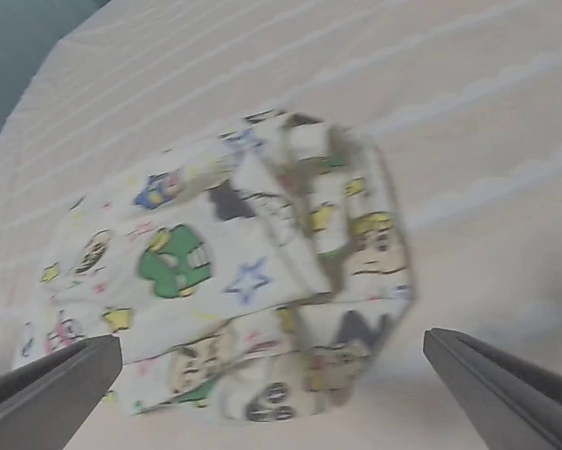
Looking at this photo, what's the depth of the spot at pixel (x=532, y=195) in meters? Format: JSON -> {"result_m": 0.164}
how far away is the spot at pixel (x=131, y=406) from the camera in this shot
(in meters) Format: JSON -> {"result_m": 0.187}
Estimate, in the real 3D scene, the distance from the spot at pixel (x=532, y=195) to the spot at pixel (x=311, y=409). (in meters) Format: JSON -> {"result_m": 0.165}
Quick one: depth of the spot at pixel (x=184, y=288) in meters? Format: JSON -> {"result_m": 0.195}
What's the distance to the spot at pixel (x=311, y=409) from the camera position in meters? Format: JSON -> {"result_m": 0.153}
Where along the depth axis is the spot at pixel (x=165, y=38), counting from the camera in meters? Format: JSON -> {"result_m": 0.510}
